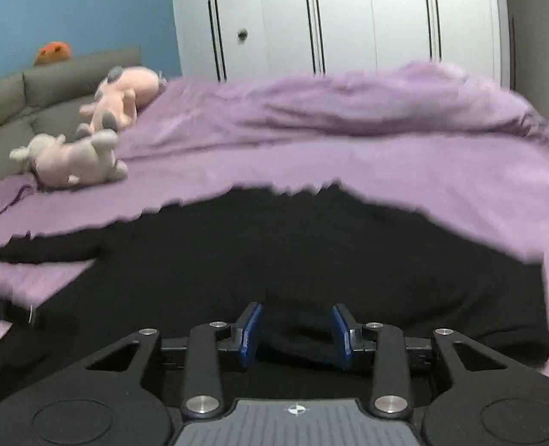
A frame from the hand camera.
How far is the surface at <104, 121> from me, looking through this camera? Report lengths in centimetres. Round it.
108
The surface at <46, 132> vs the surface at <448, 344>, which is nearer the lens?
surface at <448, 344>
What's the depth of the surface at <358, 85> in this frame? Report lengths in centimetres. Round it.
83
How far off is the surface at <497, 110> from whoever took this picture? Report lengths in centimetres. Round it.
69
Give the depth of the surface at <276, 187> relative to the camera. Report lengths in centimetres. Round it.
56
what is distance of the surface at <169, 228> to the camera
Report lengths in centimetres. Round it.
46
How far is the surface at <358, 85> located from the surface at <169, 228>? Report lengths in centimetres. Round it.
68
